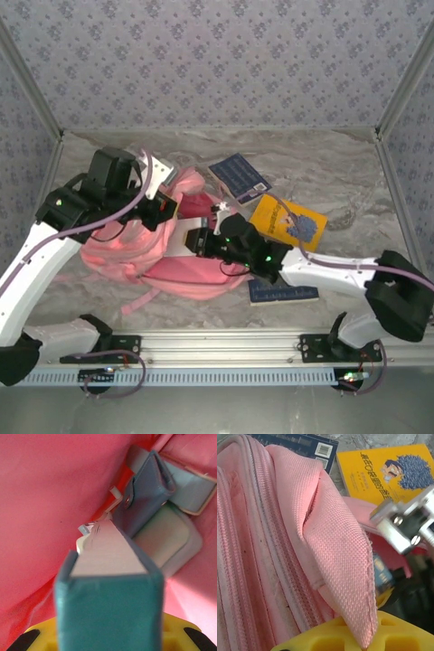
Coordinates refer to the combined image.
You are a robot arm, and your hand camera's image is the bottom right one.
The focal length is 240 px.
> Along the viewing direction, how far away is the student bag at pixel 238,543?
0.118 meters
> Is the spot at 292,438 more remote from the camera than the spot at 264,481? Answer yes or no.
yes
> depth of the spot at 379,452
0.488 meters
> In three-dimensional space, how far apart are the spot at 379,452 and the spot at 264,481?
0.446 meters
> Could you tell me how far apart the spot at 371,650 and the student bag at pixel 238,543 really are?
0.082 meters
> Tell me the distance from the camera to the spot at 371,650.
0.063 meters
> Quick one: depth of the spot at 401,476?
0.467 meters
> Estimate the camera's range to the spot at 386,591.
0.194 meters
